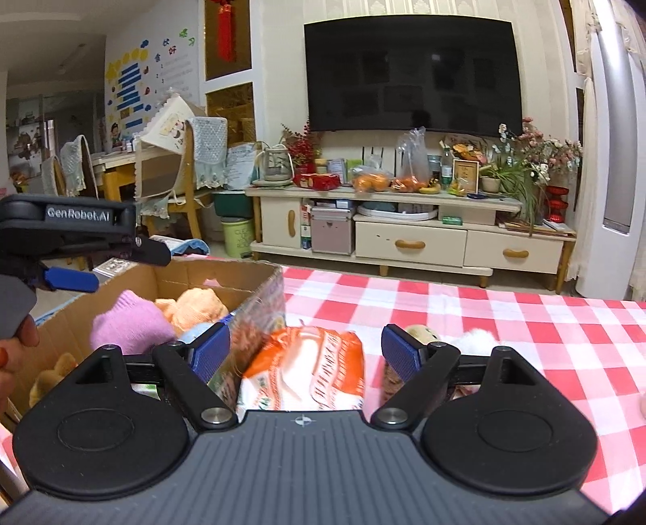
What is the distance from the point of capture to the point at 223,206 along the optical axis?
1653mm

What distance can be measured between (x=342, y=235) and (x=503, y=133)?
91.9cm

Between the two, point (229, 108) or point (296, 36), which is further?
point (229, 108)

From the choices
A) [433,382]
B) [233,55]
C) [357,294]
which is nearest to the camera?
[433,382]

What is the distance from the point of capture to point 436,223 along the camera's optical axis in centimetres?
120.0

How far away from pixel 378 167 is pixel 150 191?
1.20 meters

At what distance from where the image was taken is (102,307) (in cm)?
28.5

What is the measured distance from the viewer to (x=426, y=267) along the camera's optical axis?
4.121 ft

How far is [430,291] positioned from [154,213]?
154.3 centimetres

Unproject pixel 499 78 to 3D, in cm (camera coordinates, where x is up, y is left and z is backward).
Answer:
(83.2, -90.6, -102.1)

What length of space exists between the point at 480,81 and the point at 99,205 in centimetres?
154.0

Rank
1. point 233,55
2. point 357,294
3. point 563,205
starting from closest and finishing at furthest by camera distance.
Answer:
point 357,294, point 563,205, point 233,55

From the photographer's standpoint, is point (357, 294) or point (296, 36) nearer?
point (357, 294)

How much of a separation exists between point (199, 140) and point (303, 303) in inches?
48.73

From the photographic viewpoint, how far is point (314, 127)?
147.3 cm

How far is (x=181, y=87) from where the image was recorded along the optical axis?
172.1cm

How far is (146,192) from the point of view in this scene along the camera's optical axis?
1.44m

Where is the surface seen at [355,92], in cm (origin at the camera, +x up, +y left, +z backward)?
(80.1, -23.6, -132.8)

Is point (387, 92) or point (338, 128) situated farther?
point (338, 128)

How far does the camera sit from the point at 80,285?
0.18 m

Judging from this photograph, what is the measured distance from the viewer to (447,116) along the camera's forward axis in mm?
1201

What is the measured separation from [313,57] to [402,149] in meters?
0.68

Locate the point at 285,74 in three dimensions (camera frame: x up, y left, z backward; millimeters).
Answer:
(1001, 125, -1463)
